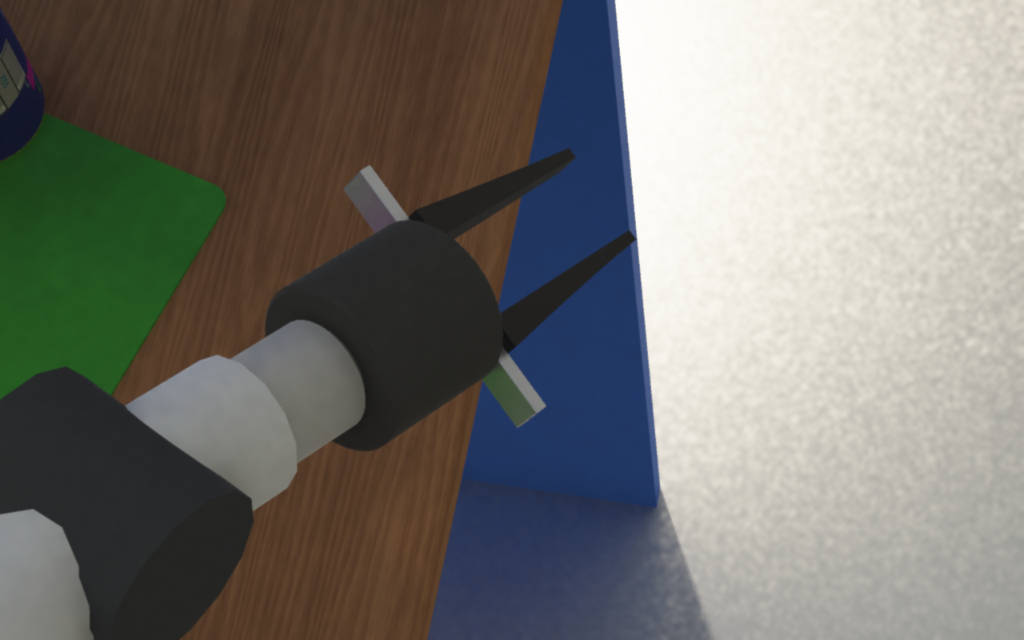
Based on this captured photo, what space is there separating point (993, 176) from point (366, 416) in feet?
4.727

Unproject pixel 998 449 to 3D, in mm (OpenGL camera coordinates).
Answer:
(432, -115, -2129)

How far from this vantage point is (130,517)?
0.798m

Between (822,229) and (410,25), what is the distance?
3.408 feet

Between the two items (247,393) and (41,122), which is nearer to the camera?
(247,393)

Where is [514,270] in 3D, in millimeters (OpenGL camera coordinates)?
(1, 36, -1738)

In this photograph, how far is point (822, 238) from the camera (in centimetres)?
223.2

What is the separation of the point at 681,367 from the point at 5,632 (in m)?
1.446

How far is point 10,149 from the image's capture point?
4.043 ft

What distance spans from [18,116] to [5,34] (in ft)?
0.172

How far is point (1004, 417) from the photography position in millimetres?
2141

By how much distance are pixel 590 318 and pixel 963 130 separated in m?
0.628

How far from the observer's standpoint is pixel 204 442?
2.751 feet

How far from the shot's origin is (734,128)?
2.289 m

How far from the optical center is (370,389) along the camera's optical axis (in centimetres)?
89.5

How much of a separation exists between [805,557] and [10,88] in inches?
42.74

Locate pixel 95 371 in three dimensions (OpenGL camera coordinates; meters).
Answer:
(-0.206, -0.026, -1.186)

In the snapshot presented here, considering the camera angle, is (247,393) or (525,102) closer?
(247,393)

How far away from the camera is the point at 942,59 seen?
2300 millimetres

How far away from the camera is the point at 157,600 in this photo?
0.816 meters

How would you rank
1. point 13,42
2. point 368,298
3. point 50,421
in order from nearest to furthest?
point 50,421
point 368,298
point 13,42

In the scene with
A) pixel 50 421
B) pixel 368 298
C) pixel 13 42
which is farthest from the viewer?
pixel 13 42
